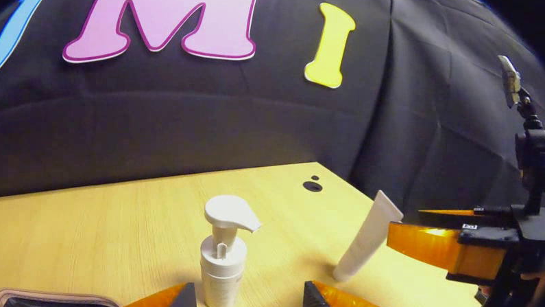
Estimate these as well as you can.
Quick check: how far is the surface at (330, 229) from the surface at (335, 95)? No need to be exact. Roughly 42 centimeters.
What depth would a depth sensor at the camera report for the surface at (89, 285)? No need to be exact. Roughly 17 centimeters.
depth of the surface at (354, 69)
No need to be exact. Roughly 61 centimeters.
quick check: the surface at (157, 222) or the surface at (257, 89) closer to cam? The surface at (157, 222).
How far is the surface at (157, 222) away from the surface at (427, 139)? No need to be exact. Roughly 92 centimeters.
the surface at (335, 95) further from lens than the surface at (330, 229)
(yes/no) Yes.
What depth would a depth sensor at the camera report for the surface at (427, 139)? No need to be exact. Roughly 71 centimeters.
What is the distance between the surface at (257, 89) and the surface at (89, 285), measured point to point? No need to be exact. Roughly 52 centimeters.
